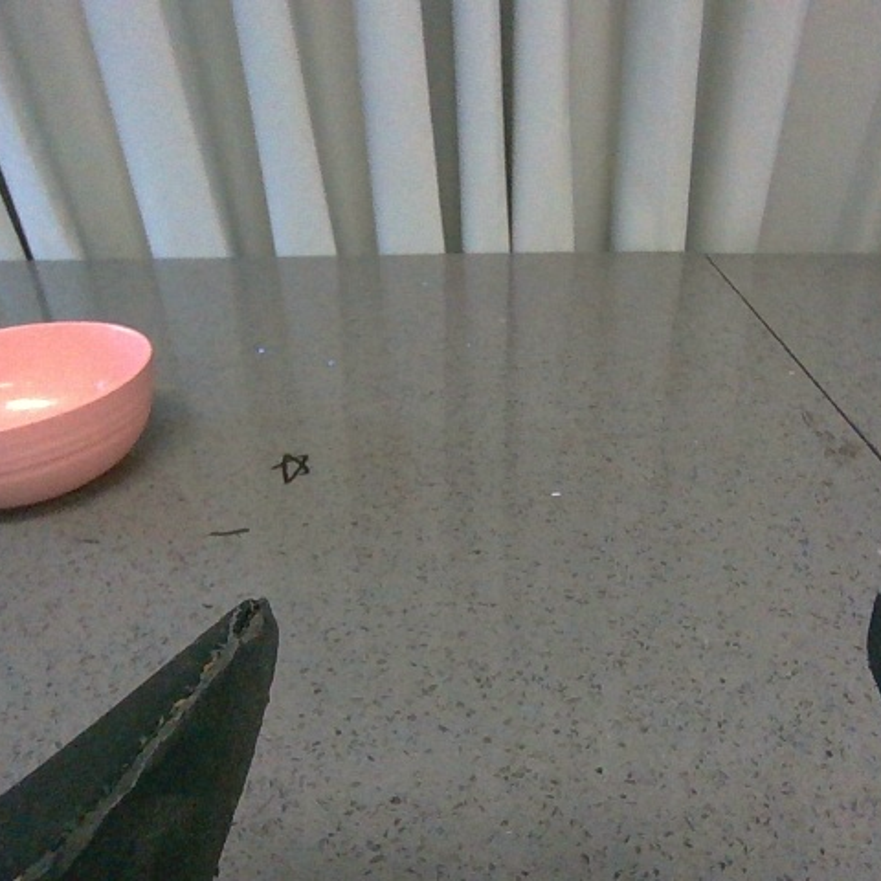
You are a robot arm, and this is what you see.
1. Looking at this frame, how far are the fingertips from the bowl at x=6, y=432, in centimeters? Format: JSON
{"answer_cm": 28.4}
